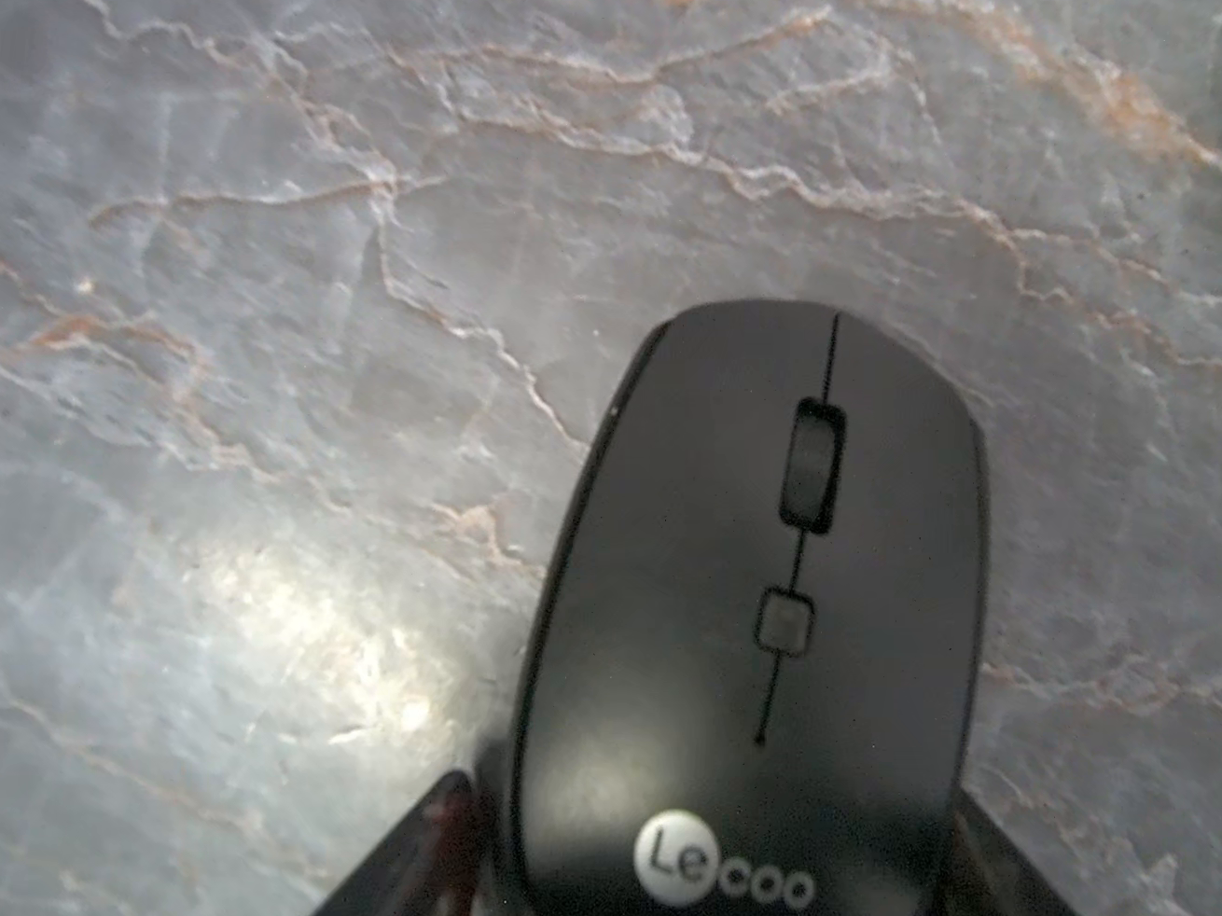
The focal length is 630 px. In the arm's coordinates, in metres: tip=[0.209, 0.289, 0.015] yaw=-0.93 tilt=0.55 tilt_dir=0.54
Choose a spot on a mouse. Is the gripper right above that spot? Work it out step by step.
Mouse: at (750, 683)
Going straight down, the gripper lands at: (693, 813)
Gap right in the picture ≈ 0.005 m
Gap up in the picture ≈ 0.022 m
Picture right, in the arm's axes = (cos(yaw), sin(yaw)) = (cos(-0.93), sin(-0.93)) = (0.598, -0.802)
Picture up, in the arm's axes = (-sin(yaw), cos(yaw)) = (0.802, 0.598)
Move = gap right × picture right + gap up × picture up = 0.005 × (0.598, -0.802) + 0.022 × (0.802, 0.598) = (0.021, 0.009) m
New position = tip + move = (0.209, 0.289) + (0.021, 0.009) = (0.230, 0.298) m
Length of the move = √(0.021² + 0.009²) = 0.023 m
Lined up (within 0.02 m)? 0.023 ≥ 0.02, so no
